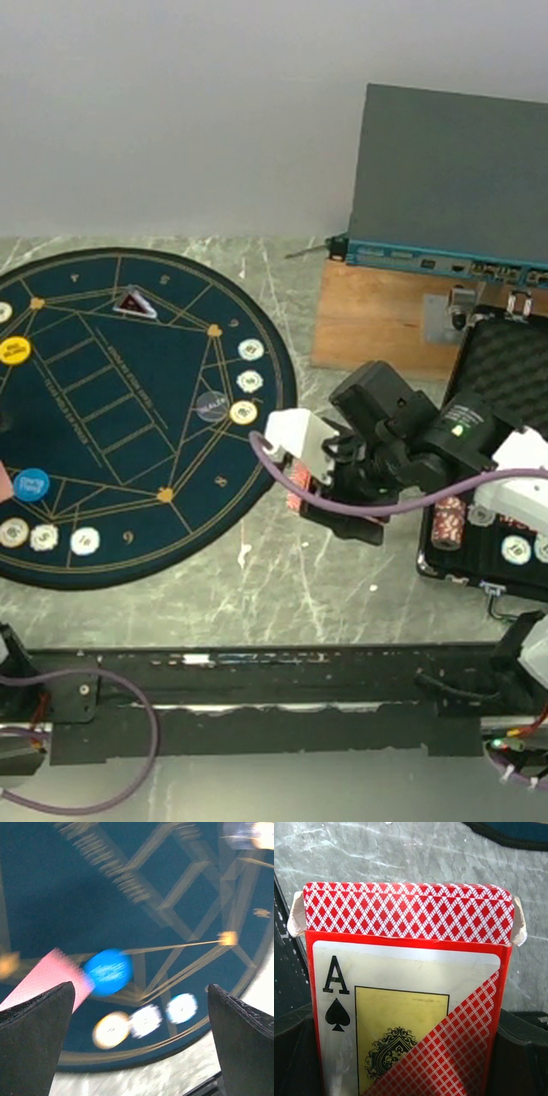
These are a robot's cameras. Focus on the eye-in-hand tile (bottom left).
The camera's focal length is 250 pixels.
### Does the blue disc at (107, 971) fit in 3cm of space side to side?
no

